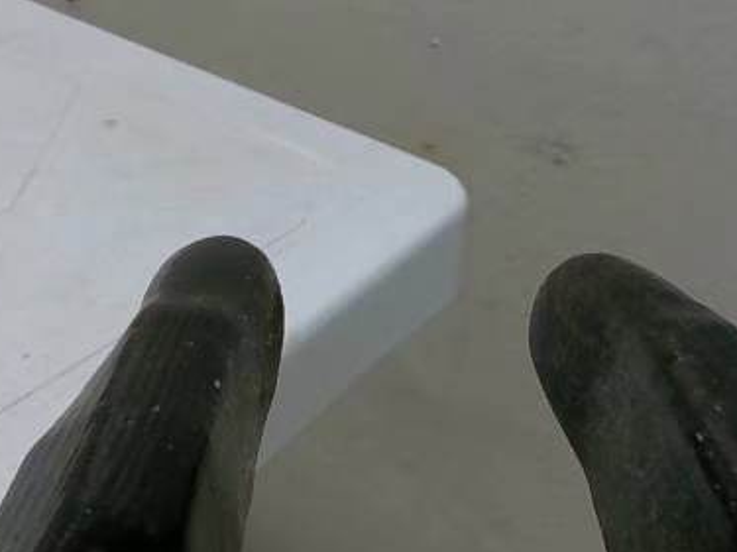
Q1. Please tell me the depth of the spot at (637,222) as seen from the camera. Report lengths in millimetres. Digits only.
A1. 397

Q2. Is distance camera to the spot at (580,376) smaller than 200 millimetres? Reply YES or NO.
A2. YES.

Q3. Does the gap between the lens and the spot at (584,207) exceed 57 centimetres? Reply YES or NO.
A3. NO.

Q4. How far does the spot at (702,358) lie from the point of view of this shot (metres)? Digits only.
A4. 0.073

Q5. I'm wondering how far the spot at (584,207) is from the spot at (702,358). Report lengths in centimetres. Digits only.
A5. 35.2

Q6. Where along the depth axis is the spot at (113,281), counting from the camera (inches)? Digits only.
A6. 9.3

